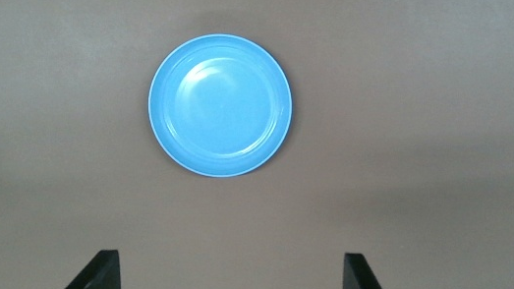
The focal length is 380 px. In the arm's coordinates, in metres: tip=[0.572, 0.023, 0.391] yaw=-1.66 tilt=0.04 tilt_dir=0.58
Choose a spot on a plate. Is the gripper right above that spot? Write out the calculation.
Plate: pixel (219, 97)
Where the gripper would land: (256, 139)
Gap right in the image ≈ -0.052 m
Gap up in the image ≈ 0.061 m
Image right, in the arm's axes = (cos(yaw), sin(yaw)) = (cos(-1.66), sin(-1.66)) = (-0.089, -0.996)
Image up, in the arm's axes = (-sin(yaw), cos(yaw)) = (0.996, -0.089)
Move = gap right × image right + gap up × image up = -0.052 × (-0.089, -0.996) + 0.061 × (0.996, -0.089) = (0.065, 0.046) m
New position = tip + move = (0.572, 0.023) + (0.065, 0.046) = (0.637, 0.069) m
Length of the move = √(0.065² + 0.046²) = 0.080 m
Lined up (within 0.02 m)? 0.080 ≥ 0.02, so no
